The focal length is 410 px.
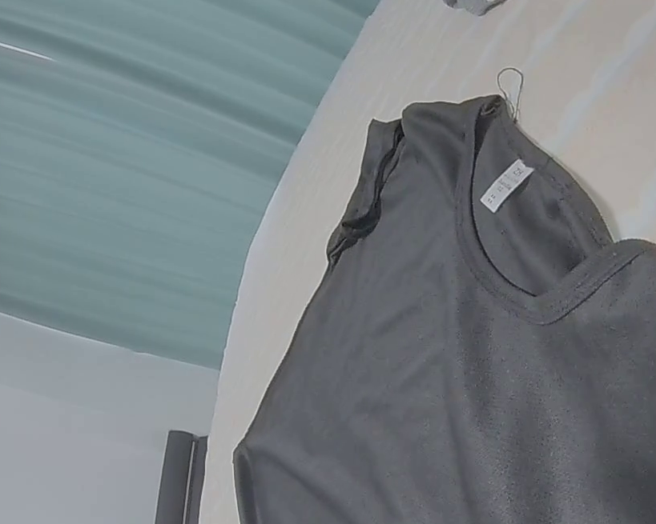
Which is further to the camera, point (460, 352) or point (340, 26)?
point (340, 26)

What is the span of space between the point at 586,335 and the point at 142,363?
289.3 centimetres

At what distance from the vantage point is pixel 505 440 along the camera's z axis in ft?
0.486

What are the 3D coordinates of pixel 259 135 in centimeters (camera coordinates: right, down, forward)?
(-28.9, -51.8, 175.6)

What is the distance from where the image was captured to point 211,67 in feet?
5.182

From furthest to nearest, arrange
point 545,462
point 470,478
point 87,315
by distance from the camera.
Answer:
point 87,315 → point 470,478 → point 545,462

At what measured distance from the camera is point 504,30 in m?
0.302

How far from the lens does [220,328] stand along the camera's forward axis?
99.39 inches

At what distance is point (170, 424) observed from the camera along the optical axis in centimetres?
244.1

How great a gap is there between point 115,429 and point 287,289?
2.221 metres

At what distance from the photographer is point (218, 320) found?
8.121 feet

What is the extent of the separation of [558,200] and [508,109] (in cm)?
10.7

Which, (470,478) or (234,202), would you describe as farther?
(234,202)

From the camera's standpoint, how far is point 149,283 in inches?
89.44

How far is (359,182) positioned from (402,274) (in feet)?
0.498

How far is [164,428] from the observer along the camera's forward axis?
2417 mm

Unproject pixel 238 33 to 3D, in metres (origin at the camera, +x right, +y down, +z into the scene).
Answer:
(-0.357, -0.834, 1.500)

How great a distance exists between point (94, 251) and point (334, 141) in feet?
5.887

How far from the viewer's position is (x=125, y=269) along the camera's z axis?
2.193m

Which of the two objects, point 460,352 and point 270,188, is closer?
point 460,352

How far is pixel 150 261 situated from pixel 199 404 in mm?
987

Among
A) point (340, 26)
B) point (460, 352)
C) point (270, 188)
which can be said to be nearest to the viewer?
point (460, 352)

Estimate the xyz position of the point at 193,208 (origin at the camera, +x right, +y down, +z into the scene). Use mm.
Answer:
(-626, -253, 1985)
